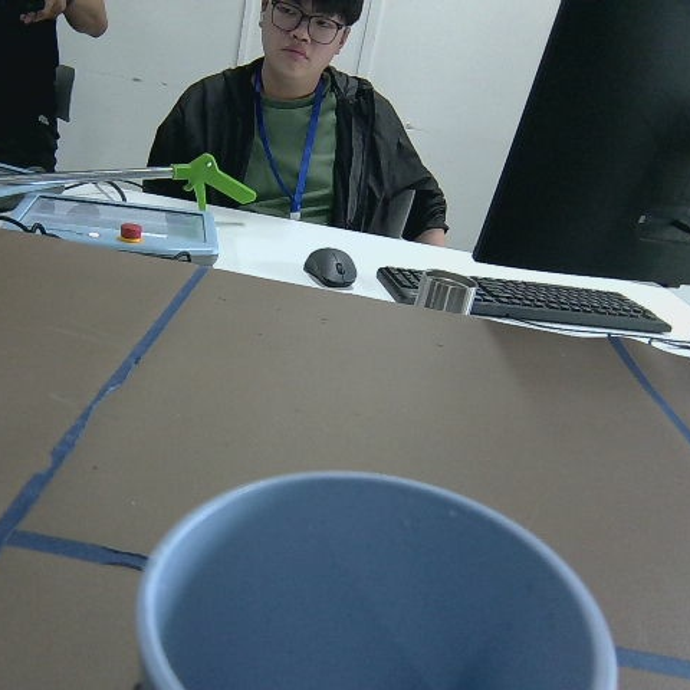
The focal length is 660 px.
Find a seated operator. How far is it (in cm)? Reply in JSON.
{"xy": [299, 115], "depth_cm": 137.5}
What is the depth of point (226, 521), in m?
0.154
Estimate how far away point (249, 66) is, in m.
1.416
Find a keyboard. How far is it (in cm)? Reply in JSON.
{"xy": [529, 298], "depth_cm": 102.4}
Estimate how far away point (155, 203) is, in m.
1.193
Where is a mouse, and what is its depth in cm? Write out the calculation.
Pixel: (331, 266)
Opposite edges: (304, 268), (355, 268)
Apparent span = 355 - 304 = 51 px
Physical span ~ 7.9 cm
Depth = focal length * physical span / apparent span = 660 * 7.9 / 51 = 102.2 cm
